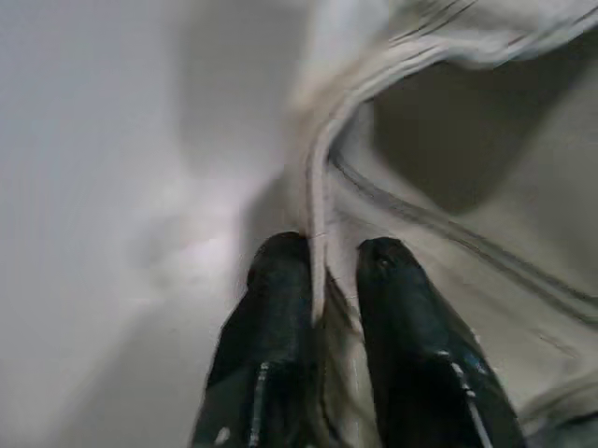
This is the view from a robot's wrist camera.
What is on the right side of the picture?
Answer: Light-coloured cloth with seams
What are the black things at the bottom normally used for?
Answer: Gripping and holding objects
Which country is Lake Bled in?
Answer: Slovenia
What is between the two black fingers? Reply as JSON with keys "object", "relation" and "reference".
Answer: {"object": "cloth edge", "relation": "between", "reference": "two black fingers"}
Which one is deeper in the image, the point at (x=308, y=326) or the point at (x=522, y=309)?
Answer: the point at (x=522, y=309)
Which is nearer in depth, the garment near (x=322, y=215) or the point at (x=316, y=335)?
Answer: The point at (x=316, y=335), it seems.
